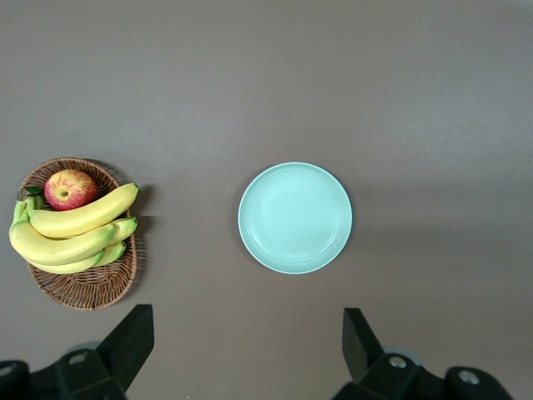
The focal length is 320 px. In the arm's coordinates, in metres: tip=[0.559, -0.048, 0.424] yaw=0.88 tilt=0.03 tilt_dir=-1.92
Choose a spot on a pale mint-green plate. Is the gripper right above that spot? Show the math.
Pale mint-green plate: pixel (295, 208)
Spot straight below the gripper: (269, 215)
Gap right in the image: about 0.047 m
Gap up in the image: about 0.011 m
Image right, in the arm's axes = (cos(yaw), sin(yaw)) = (cos(0.88), sin(0.88)) = (0.637, 0.771)
Image up, in the arm's axes = (-sin(yaw), cos(yaw)) = (-0.771, 0.637)
Move = gap right * image right + gap up * image up = 0.047 * (0.637, 0.771) + 0.011 * (-0.771, 0.637) = (0.021, 0.043) m
Target = tip + move = (0.559, -0.048) + (0.021, 0.043) = (0.580, -0.005) m
Distance to move = sqrt(0.021^2 + 0.043^2) = 0.048 m
Lined up (within 0.02 m)? 0.048 >= 0.02, so no
